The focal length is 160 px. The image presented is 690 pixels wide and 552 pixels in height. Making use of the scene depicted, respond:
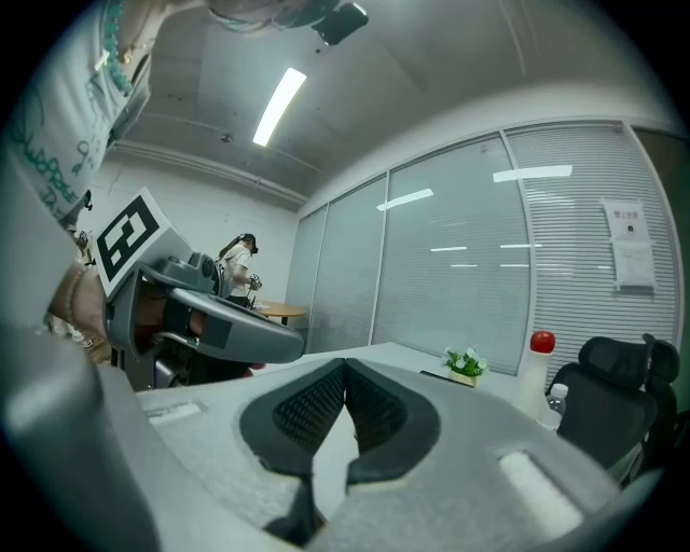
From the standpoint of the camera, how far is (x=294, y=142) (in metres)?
2.346

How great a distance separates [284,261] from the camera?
3147 millimetres

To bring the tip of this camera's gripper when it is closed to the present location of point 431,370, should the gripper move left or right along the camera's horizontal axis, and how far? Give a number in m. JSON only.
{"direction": "right", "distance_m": 0.442}

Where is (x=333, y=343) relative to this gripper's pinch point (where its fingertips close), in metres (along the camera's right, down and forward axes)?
(-0.141, 0.696, 1.699)

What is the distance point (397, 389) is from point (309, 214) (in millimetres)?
3134

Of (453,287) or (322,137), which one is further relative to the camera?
(322,137)

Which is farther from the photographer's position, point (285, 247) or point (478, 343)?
point (285, 247)

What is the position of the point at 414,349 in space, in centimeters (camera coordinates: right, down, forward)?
(48.5, 50.9, 106.0)

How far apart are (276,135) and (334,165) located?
118.4cm

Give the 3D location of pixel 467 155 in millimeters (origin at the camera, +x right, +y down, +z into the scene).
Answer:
(944, -960, 918)

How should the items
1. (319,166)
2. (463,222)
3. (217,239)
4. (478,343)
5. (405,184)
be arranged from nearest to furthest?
1. (478,343)
2. (463,222)
3. (405,184)
4. (217,239)
5. (319,166)

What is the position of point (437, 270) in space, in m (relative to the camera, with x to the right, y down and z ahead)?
(0.638, -0.060, 1.062)

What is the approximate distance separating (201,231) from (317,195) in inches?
87.92

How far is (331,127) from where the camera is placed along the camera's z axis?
79.55 inches

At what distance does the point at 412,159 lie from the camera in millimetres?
1283

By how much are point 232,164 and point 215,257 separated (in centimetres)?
178.2

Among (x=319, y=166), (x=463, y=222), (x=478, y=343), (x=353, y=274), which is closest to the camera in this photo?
(x=478, y=343)

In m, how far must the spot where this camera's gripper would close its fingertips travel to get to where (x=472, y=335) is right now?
1.081

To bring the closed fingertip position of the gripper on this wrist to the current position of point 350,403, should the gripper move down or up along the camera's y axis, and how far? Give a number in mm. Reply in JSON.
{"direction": "down", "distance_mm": 29}

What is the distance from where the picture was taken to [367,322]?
148.0 cm

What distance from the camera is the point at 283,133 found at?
212.5 cm

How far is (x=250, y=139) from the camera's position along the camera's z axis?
6.811ft

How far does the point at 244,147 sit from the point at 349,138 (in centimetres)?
194.8

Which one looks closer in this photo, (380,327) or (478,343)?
(478,343)

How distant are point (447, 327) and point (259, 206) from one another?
140.08 inches

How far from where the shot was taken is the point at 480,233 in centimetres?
85.3

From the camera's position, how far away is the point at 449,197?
1037 mm
